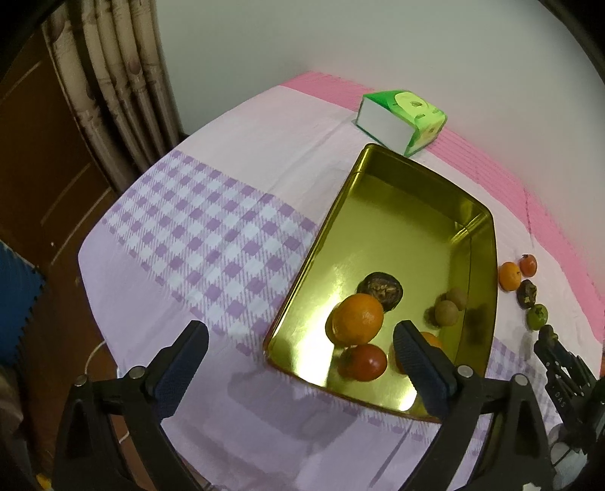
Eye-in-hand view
Input: Let me check the distance from the spot at (290, 99) to the spot at (245, 144). Report lengths in cm.
Output: 15.6 cm.
Input: Which object has the greater depth, the spot at (290, 99) or the spot at (184, 425)?
Output: The spot at (290, 99).
Input: How far does the camera sit from the spot at (311, 172)? Report lengths in cm.
Output: 26.0 cm.
Input: Guess how far the spot at (245, 144) is from the lens. Report lengths in cm.
Output: 27.5 cm.
Input: What's the depth to the spot at (424, 140)? Report lengths in cm.
Output: 29.0 cm.
